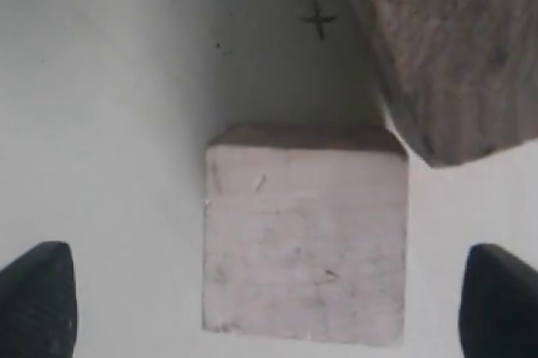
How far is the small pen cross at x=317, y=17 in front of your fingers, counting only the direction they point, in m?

0.052 m

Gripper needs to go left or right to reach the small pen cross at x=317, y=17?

right

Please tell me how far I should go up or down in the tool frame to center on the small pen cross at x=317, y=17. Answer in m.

up by 0.044 m

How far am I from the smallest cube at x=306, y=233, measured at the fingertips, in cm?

1.3 cm

